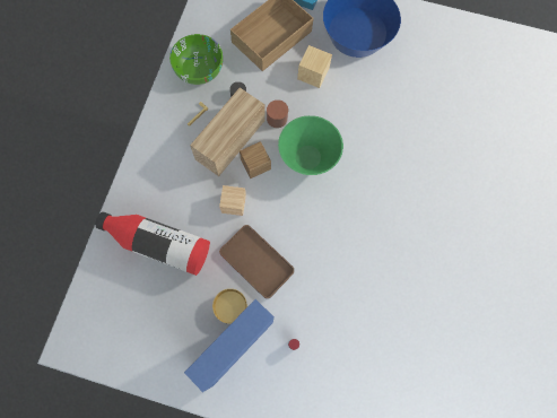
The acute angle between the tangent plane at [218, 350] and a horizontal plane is 0°.
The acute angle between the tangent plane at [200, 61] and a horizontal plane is 0°.
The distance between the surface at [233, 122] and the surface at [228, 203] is 6in.
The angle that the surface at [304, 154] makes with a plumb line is 89°.
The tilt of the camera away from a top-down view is 17°.
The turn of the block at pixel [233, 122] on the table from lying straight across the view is 54°.
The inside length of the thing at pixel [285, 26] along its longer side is 5in.
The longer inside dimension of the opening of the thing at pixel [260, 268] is 4in.
